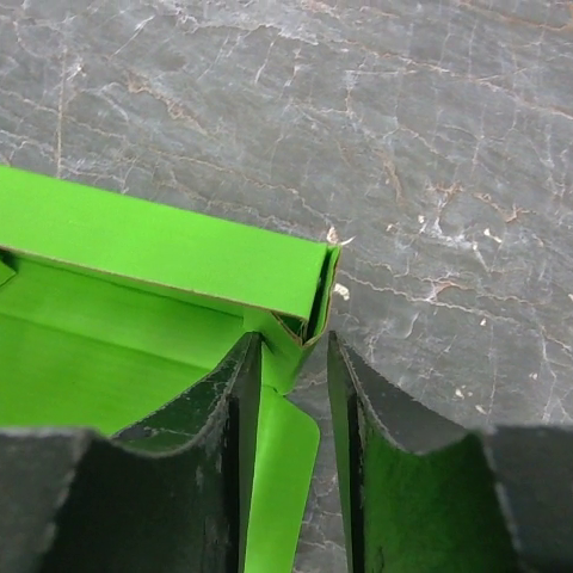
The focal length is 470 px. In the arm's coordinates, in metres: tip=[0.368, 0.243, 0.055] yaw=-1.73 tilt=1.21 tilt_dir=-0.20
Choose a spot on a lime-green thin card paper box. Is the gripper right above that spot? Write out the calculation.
Lime-green thin card paper box: at (117, 297)
Spot straight below the gripper: (292, 344)
Error right in the picture ≈ -0.066 m
Error up in the picture ≈ 0.026 m
Picture right, in the arm's axes = (cos(yaw), sin(yaw)) = (cos(-1.73), sin(-1.73)) = (-0.159, -0.987)
Picture up, in the arm's axes = (-sin(yaw), cos(yaw)) = (0.987, -0.159)
Move = error right · picture right + error up · picture up = -0.066 · (-0.159, -0.987) + 0.026 · (0.987, -0.159) = (0.036, 0.061) m
New position = tip + move = (0.368, 0.243) + (0.036, 0.061) = (0.404, 0.304) m
Length of the move = √(0.036² + 0.061²) = 0.071 m
Lined up (within 0.02 m)? 0.071 ≥ 0.02, so no
